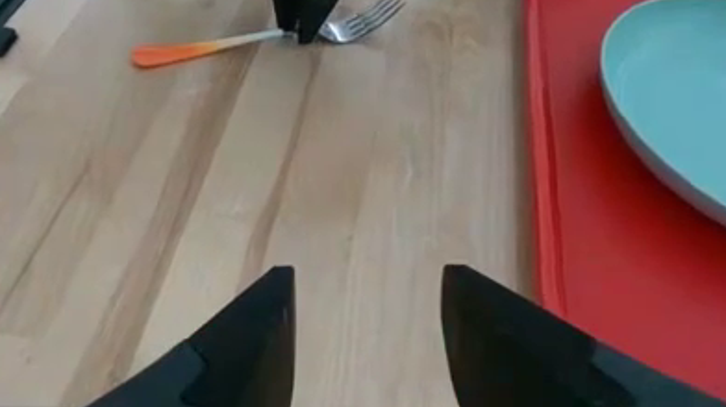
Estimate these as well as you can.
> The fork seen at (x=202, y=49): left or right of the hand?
I'd say left.
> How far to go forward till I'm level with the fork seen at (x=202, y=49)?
Around 336 mm forward.
